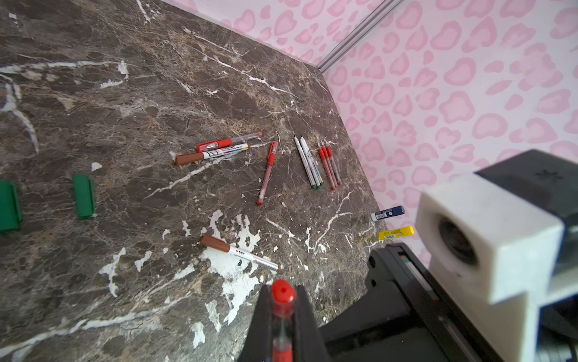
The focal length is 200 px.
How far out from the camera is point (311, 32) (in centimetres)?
64.6

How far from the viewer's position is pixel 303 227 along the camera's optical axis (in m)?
0.426

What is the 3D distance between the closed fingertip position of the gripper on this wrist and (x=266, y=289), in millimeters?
11

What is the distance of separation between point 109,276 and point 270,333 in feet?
0.726

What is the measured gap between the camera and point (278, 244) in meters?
0.365

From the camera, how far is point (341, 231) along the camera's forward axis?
51.8 centimetres

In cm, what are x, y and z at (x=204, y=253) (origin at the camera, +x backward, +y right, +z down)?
(-27.3, -10.4, 9.2)

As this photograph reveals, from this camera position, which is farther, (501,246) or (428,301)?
(428,301)

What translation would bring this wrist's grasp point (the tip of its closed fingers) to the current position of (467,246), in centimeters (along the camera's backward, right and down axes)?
(2.3, 6.6, -3.0)

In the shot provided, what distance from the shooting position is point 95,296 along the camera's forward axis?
7.56 inches

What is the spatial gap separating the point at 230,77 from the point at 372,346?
0.453 m

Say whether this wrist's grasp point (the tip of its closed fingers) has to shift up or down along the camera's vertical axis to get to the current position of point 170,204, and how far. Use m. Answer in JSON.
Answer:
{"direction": "up", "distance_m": 0.022}

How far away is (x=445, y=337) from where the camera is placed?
3.86 inches

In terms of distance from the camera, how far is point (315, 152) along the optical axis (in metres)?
0.561

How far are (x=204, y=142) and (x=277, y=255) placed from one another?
0.716 feet

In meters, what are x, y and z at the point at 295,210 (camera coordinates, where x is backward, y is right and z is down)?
(-0.425, 0.029, 0.058)

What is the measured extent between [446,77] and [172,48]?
74.8cm

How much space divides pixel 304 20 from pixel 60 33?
0.554m

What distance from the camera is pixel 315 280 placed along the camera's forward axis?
15.73 inches

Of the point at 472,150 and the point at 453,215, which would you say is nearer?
the point at 453,215

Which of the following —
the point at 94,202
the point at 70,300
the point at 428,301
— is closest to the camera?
the point at 428,301

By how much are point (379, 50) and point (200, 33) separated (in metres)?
0.612

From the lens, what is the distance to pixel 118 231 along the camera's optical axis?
0.220 meters

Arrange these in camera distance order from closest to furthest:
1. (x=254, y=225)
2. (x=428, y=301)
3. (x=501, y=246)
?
(x=501, y=246)
(x=428, y=301)
(x=254, y=225)

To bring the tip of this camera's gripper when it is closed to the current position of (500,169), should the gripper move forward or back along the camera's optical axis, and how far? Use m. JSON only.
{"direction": "back", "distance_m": 0.021}

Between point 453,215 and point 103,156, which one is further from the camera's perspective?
point 103,156

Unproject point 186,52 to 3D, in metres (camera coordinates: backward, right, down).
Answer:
(-0.369, -0.172, -0.219)
